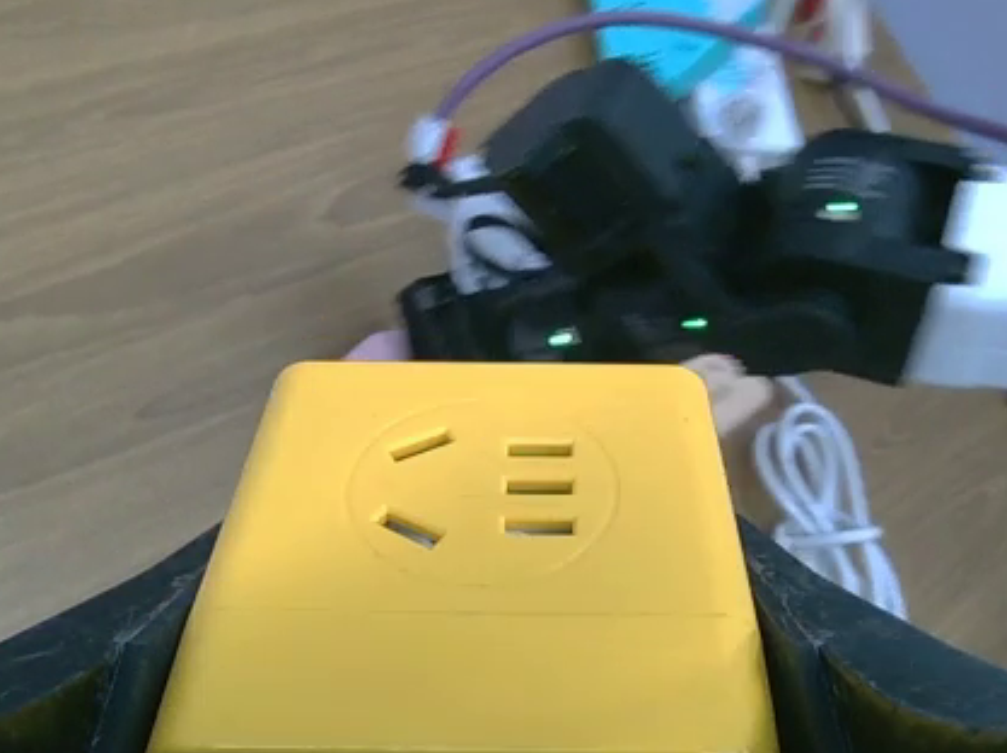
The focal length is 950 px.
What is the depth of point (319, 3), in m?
0.594
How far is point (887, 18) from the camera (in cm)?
83.9
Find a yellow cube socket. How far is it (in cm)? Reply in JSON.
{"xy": [467, 737], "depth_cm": 8.8}
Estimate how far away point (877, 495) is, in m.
0.636
